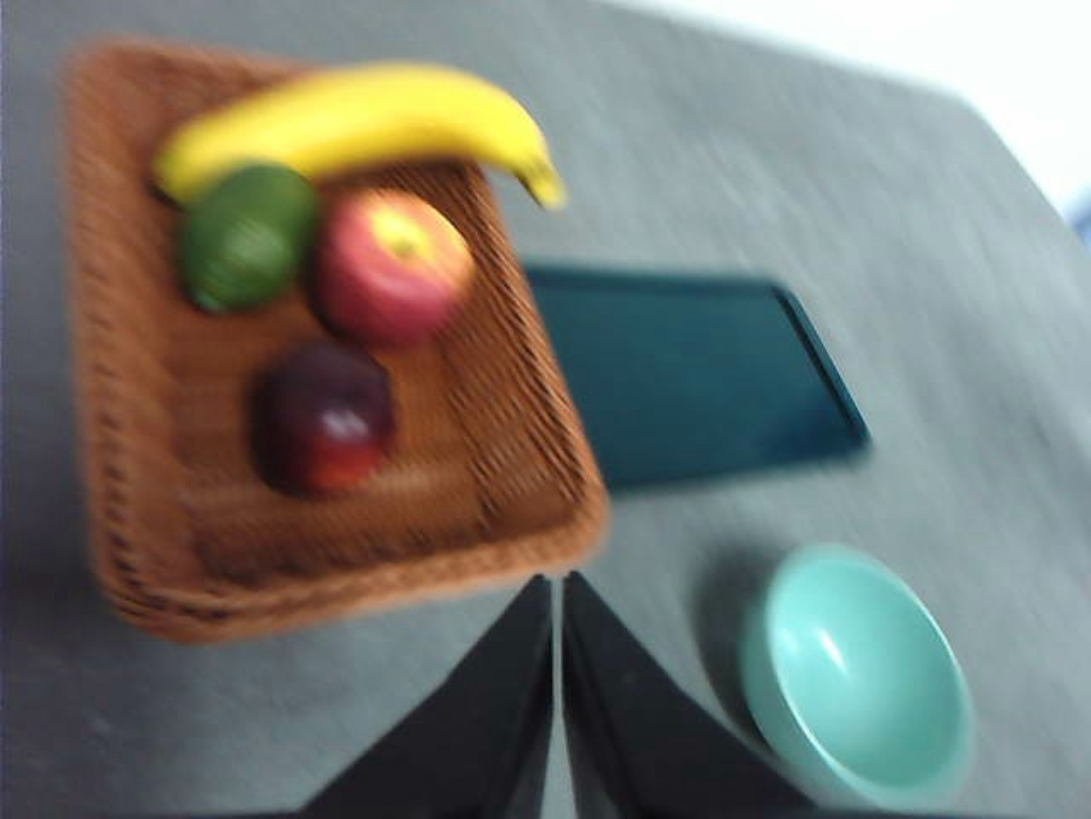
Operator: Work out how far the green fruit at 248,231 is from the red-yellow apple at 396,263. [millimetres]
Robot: I'd say 65 mm.
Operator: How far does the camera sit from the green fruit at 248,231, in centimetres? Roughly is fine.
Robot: 34 cm, roughly.
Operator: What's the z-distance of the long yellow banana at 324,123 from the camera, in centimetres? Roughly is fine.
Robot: Its depth is about 39 cm.
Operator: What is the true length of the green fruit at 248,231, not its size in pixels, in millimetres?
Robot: Probably 76 mm.
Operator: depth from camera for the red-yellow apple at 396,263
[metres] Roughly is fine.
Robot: 0.35 m.
